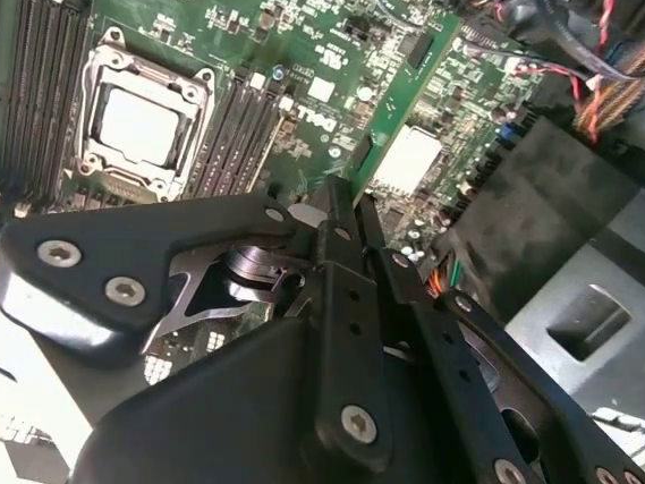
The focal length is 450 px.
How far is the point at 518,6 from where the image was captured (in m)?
0.250

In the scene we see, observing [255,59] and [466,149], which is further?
[466,149]

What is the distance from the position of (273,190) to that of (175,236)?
226mm

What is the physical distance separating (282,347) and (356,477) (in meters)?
0.028

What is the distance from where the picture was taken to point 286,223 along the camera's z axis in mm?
118

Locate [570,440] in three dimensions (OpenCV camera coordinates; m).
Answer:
(0.049, 0.039, 0.089)

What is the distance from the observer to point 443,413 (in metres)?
0.079

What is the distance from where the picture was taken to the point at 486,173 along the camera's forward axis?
0.997 ft

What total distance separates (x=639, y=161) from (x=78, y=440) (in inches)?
9.68

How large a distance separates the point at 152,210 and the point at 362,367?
54 millimetres

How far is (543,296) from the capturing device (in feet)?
0.712

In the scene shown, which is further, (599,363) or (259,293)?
(599,363)

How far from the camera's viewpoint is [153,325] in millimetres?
73

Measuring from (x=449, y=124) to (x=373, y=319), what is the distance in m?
0.231

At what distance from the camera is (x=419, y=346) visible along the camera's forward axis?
0.095m

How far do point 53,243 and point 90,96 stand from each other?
0.773 feet

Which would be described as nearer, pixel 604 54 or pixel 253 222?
pixel 253 222

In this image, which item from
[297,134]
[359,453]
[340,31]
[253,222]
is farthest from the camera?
[297,134]

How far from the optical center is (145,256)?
0.271 feet

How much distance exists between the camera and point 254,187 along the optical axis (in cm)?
31.3

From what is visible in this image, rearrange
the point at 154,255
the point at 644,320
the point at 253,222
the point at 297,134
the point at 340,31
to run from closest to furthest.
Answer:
the point at 154,255 → the point at 253,222 → the point at 644,320 → the point at 340,31 → the point at 297,134

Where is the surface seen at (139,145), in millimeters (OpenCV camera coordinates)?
(-118, -62, 285)

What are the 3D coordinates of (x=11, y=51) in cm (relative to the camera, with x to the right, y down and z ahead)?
(-18.3, -11.2, 25.5)
